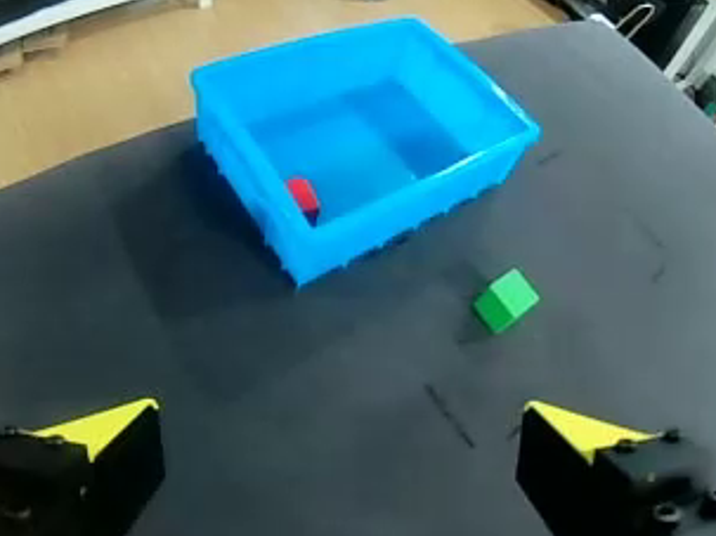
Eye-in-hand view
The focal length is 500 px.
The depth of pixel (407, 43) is 43.2 centimetres.
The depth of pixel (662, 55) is 181.6 centimetres.
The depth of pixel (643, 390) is 35.0 centimetres.
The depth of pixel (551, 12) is 228.7 centimetres.
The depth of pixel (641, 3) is 143.5 centimetres.
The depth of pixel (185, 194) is 35.5 centimetres.
